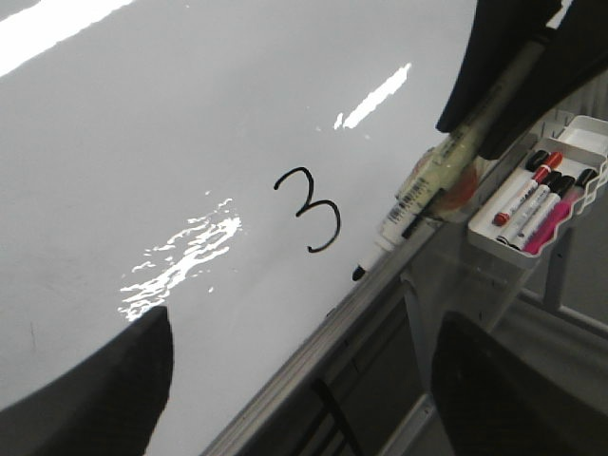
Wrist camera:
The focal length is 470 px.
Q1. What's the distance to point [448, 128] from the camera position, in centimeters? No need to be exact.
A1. I'd estimate 20 cm.

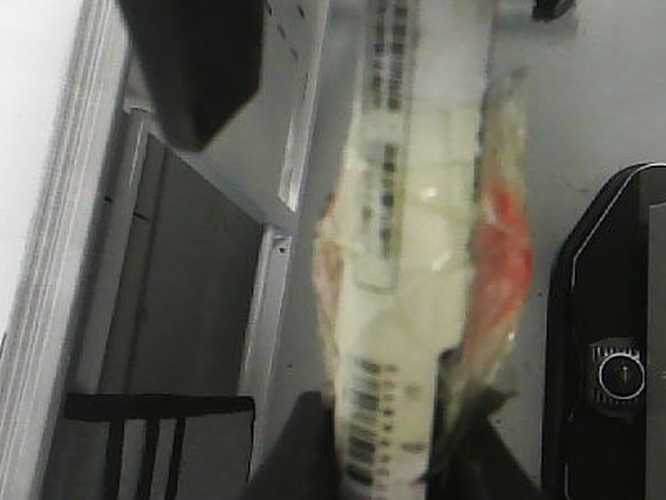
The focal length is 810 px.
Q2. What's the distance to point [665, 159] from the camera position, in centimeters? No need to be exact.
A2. I'd estimate 107 cm.

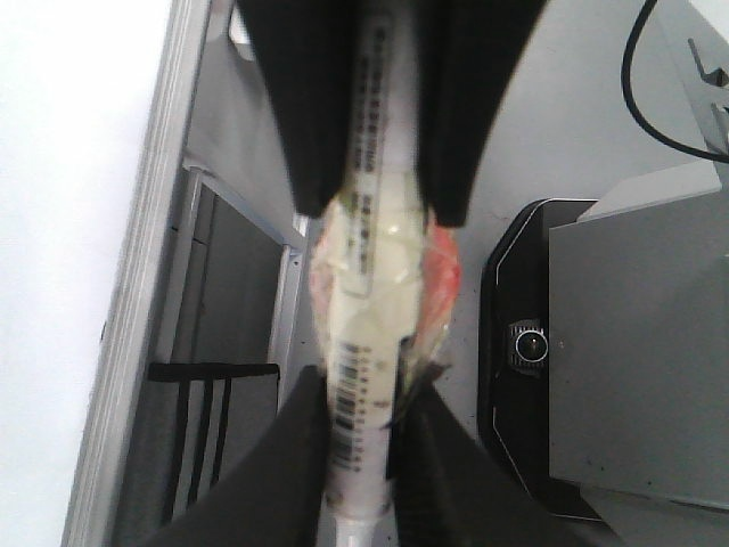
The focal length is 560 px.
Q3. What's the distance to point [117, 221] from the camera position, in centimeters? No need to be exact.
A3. I'd estimate 26 cm.

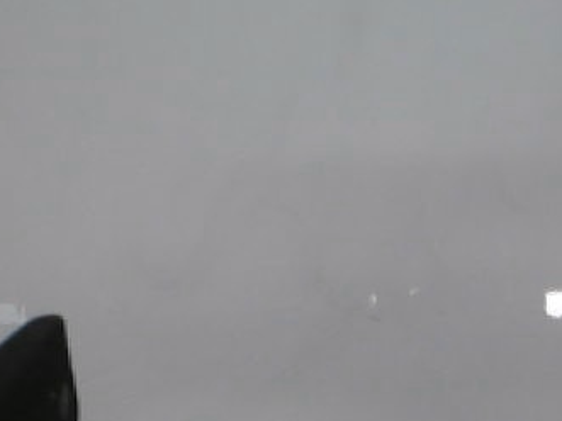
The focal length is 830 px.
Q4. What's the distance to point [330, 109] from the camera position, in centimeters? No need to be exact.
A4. I'd estimate 34 cm.

